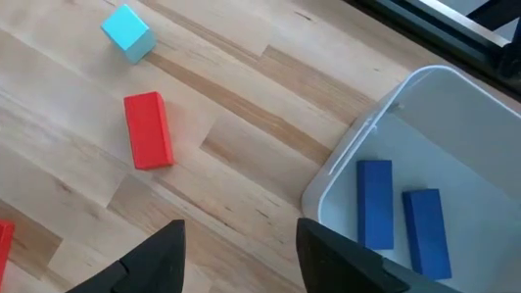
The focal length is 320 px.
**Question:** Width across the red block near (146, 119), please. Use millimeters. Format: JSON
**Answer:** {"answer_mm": 31}

